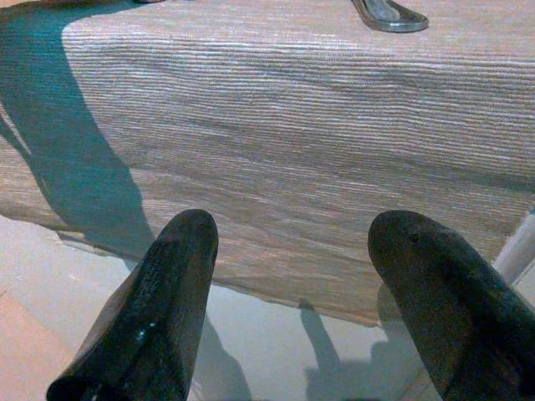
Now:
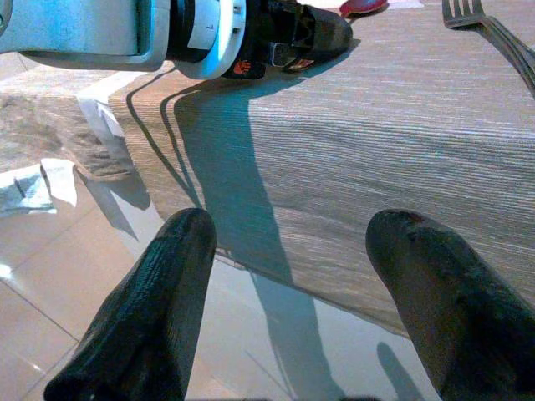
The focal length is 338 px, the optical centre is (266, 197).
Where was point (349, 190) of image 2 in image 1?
[184, 134]
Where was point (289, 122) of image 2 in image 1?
[100, 47]
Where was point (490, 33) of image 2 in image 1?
out of view
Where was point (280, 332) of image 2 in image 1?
hidden
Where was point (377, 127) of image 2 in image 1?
[198, 45]
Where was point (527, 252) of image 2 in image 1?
[367, 189]
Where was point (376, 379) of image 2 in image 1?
[263, 352]
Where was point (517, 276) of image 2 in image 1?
[363, 218]
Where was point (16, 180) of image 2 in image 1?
out of view
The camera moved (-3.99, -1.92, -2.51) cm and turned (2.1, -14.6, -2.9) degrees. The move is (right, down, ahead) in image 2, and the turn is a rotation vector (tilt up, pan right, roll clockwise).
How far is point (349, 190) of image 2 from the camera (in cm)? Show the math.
In image 1: (184, 134)
Lens distortion: small
Without the rotation = (184, 134) rotated by (-2.1, 14.6, 2.9) degrees = (275, 147)
Parallax in x = 275 - 349 = -74 px
Pixels from centre = 275 - 266 = 9 px
Depth = (focal length * move right - pixels from centre * move ahead) / parallax = (338 * (-3.99) - 9 * (-2.51)) / (-74) = (-1348.62 - (-22.59)) / (-74) = -1326.03 / (-74) = 17.9 cm
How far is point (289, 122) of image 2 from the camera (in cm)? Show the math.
In image 1: (100, 47)
Lens distortion: small
Without the rotation = (100, 47) rotated by (-2.1, 14.6, 2.9) degrees = (205, 68)
Parallax in x = 205 - 289 = -84 px
Pixels from centre = 205 - 266 = -61 px
Depth = (focal length * move right - pixels from centre * move ahead) / parallax = (338 * (-3.99) - (-61) * (-2.51)) / (-84) = (-1348.62 - 153.11) / (-84) = -1501.73 / (-84) = 17.9 cm
